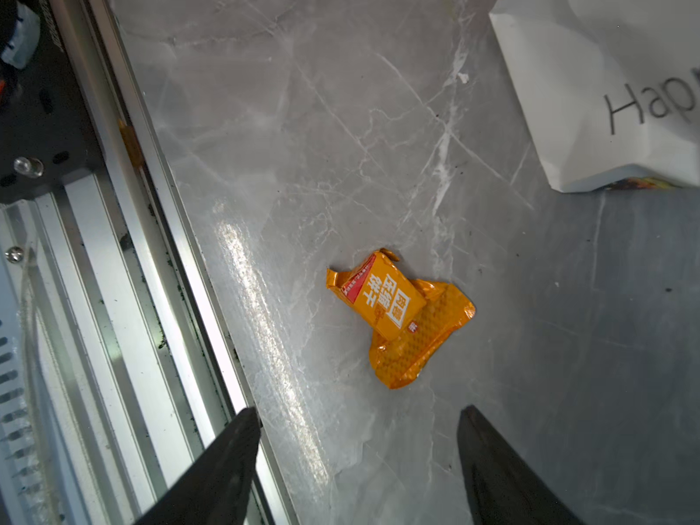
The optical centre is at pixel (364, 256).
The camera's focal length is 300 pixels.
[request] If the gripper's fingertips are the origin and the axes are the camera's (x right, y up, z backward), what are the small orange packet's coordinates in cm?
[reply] (3.2, 2.0, -7.0)
